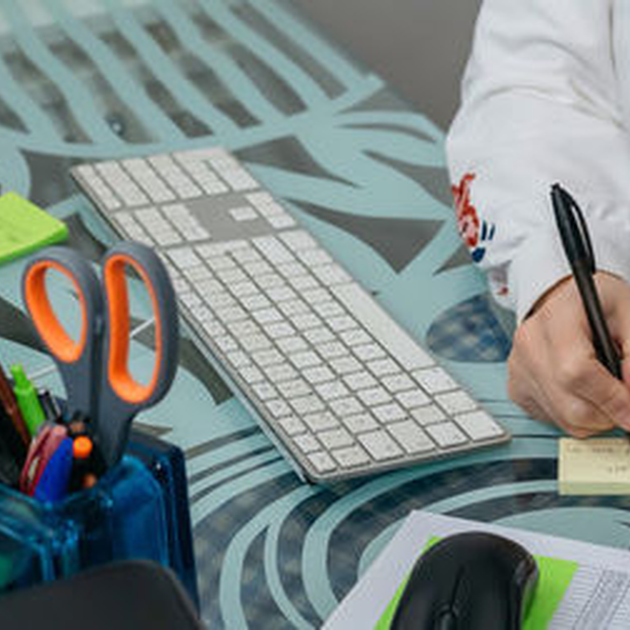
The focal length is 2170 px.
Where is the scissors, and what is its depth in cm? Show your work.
Location: (106, 336)
Endpoints: (83, 256), (123, 453)
Apparent span = √((123 - 83)² + (453 - 256)²) = 201 px
Real span ≈ 9.9 cm
Depth = focal length · real span / apparent span = 2170 · 9.9 / 201 = 106.9 cm
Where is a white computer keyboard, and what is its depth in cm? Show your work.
Location: (288, 318)
Endpoints: (93, 163), (433, 458)
Apparent span = √((433 - 93)² + (458 - 163)²) = 450 px
Real span ≈ 30.1 cm
Depth = focal length · real span / apparent span = 2170 · 30.1 / 450 = 145.1 cm
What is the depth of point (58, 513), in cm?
107.8
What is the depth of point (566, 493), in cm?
130.6
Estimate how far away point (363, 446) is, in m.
1.317
